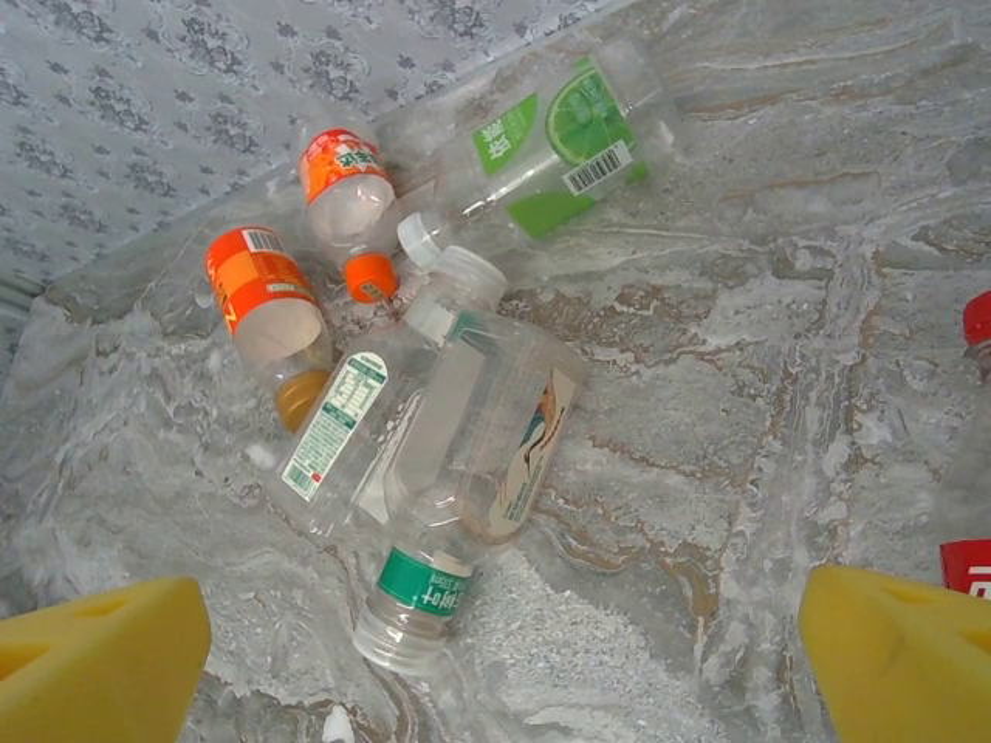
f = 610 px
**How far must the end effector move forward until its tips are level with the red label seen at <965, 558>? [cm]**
5.7 cm.

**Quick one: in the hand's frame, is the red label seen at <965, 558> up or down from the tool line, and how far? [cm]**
Down by 4.4 cm.

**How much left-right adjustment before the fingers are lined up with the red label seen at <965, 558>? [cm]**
Right by 12.8 cm.

